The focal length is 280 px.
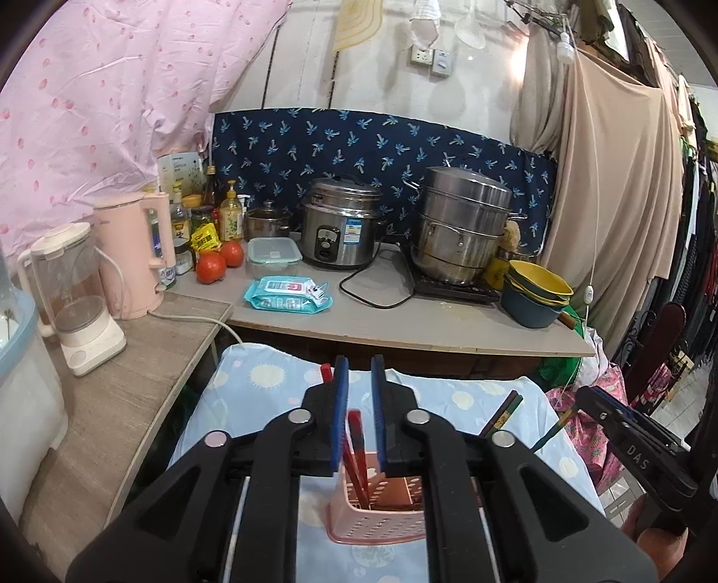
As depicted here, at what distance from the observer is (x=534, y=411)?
0.452m

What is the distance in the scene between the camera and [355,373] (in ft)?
1.637

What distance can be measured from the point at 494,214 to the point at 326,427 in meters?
0.753

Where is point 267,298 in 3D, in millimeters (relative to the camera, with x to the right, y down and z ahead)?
(-206, 17, 593)

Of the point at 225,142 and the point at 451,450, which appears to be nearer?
the point at 451,450

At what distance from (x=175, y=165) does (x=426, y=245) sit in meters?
0.890

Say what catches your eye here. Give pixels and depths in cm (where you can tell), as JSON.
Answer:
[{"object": "pink basket", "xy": [382, 529]}, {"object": "blue-clothed desk", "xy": [260, 381], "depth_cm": 43.4}]

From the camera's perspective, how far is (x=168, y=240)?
437 mm

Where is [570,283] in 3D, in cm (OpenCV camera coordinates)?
(96.2, -3.5, 99.6)

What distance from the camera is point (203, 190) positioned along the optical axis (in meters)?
0.933

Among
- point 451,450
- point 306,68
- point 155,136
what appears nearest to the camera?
point 451,450

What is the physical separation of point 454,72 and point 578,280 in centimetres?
108.6

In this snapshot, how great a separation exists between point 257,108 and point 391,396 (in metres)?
1.236

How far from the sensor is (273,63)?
32.48 inches

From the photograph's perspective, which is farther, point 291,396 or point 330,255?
point 330,255

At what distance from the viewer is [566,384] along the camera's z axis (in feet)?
2.324

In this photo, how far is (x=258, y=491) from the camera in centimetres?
4.7

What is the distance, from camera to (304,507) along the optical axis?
257 mm
